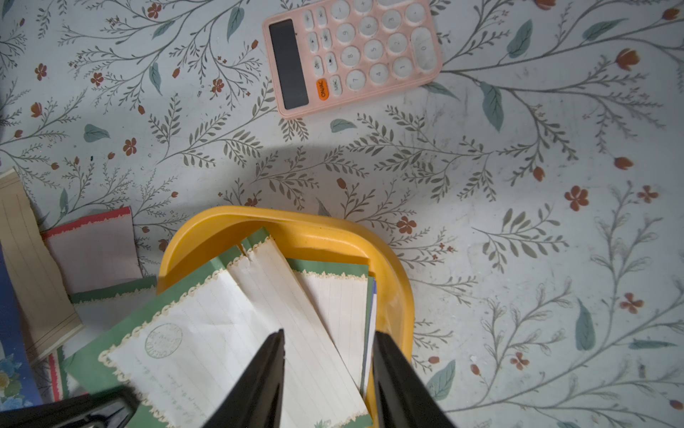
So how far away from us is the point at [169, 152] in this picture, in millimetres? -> Its depth is about 235mm.
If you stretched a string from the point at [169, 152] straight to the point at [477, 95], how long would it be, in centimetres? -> roughly 28.5cm
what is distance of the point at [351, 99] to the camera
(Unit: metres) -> Somewhere near 0.199m.
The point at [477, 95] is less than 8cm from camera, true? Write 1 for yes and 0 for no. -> 0
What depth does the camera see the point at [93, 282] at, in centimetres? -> Looks like 23.5cm.
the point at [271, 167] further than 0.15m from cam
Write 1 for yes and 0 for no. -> 1
